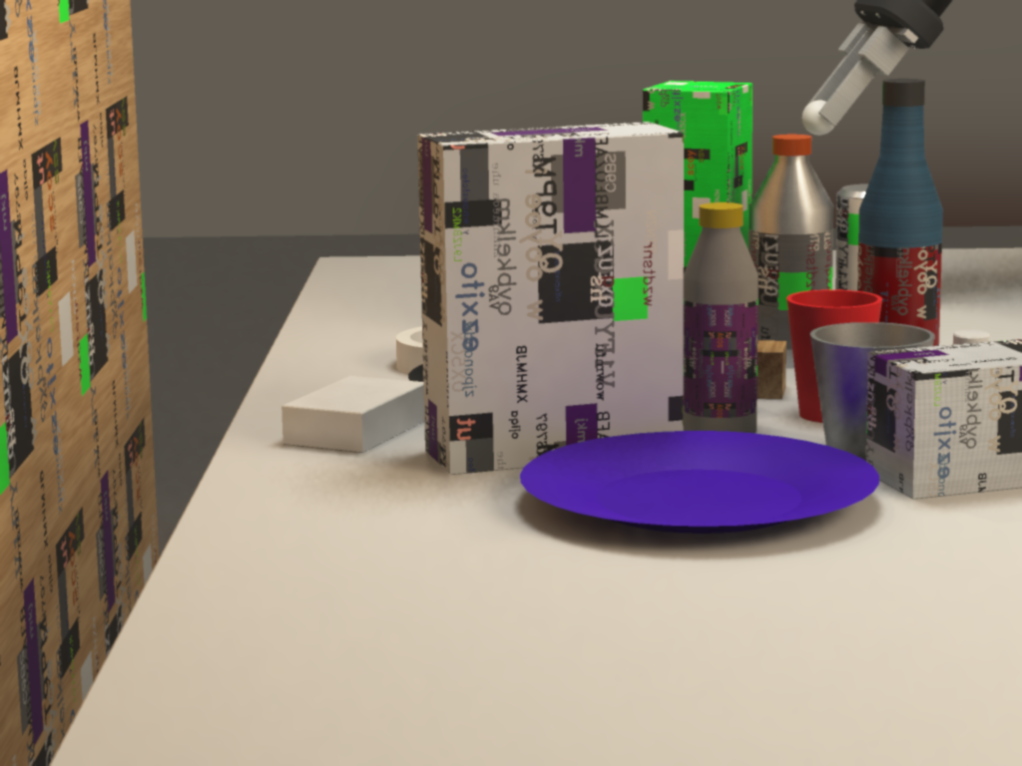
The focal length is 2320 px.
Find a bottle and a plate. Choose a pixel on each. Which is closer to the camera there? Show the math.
Bottle: at (789, 235), depth ~ 177.9 cm
Plate: at (700, 480), depth ~ 147.7 cm
Comparison: 147.7 < 177.9
Answer: plate
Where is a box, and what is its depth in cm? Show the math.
Location: (549, 289)
Edges: (550, 128), (557, 447)
Span in pixels = sqrt((557 - 550)**2 + (447 - 128)**2) = 319 px
Real span ~ 20.9 cm
Depth = focal length * real span / span in pixels = 2320 * 20.9 / 319 = 152.0 cm
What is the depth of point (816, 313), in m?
1.61
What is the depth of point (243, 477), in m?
1.52
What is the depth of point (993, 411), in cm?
144.4
